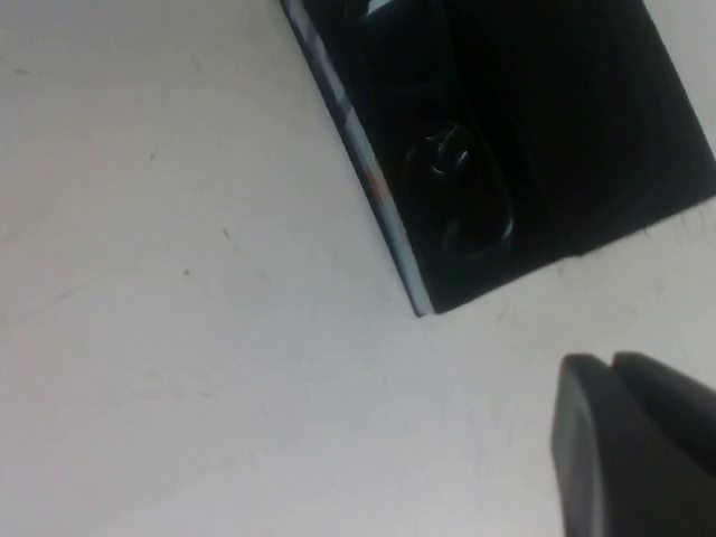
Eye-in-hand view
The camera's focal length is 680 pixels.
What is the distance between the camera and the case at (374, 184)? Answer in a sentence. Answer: Along the camera's viewing axis, the case at (374, 184) is 0.286 m out.
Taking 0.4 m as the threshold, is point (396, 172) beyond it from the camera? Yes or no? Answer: no
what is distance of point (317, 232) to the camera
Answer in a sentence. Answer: The depth of point (317, 232) is 0.293 m.
